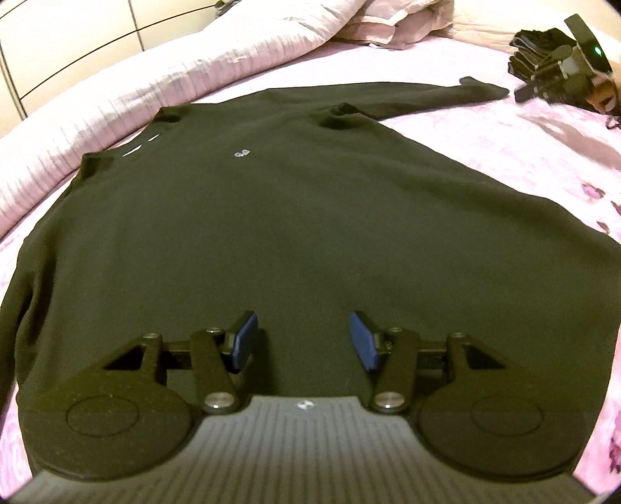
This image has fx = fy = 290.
Is pixel (137, 83) nearer to the camera than the black sweater at (294, 216), or the other way round? -> the black sweater at (294, 216)
Is pixel (432, 301) nearer to the camera than pixel (148, 358), or the other way round? -> pixel (148, 358)
Is pixel (530, 317) nearer to the camera than pixel (68, 240), or the other way round? -> pixel (530, 317)
Is pixel (303, 136) nearer to the camera than pixel (417, 159), or the other way round? -> pixel (417, 159)
How far from pixel (417, 159) is the black sweater at (294, 216) in centimeters? -> around 13.6 centimeters
